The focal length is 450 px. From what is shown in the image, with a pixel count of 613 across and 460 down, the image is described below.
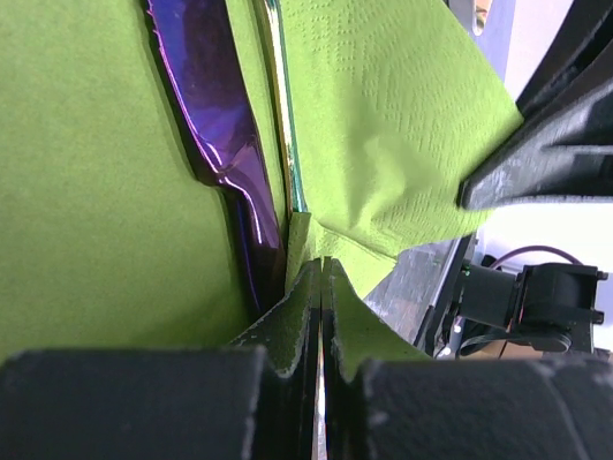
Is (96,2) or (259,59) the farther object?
(259,59)

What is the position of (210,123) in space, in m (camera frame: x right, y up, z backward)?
(-0.020, 0.022, -0.093)

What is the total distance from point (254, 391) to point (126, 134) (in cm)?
6.2

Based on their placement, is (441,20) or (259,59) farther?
(441,20)

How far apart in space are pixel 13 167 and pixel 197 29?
0.133 feet

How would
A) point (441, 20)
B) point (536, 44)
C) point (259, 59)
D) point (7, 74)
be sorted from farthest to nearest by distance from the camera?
point (536, 44) > point (441, 20) > point (259, 59) > point (7, 74)

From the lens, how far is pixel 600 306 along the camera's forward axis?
0.41 m

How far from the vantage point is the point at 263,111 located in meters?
0.11

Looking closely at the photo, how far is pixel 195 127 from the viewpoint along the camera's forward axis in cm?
9.0

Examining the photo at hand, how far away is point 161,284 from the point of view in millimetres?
99

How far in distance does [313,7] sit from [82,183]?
0.08 meters

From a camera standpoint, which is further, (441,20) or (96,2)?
(441,20)

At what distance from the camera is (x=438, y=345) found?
46.7 centimetres

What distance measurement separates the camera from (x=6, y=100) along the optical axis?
0.06m

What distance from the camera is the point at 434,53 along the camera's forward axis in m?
0.14

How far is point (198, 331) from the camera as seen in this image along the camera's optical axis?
114 millimetres

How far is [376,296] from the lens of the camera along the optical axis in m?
0.25

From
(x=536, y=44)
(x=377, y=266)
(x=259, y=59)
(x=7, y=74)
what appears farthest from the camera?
(x=536, y=44)

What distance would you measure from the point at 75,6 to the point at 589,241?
0.81 meters

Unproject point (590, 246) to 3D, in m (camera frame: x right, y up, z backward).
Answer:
(0.461, -0.026, -0.709)

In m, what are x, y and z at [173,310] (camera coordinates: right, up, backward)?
(-0.030, -0.018, -0.105)
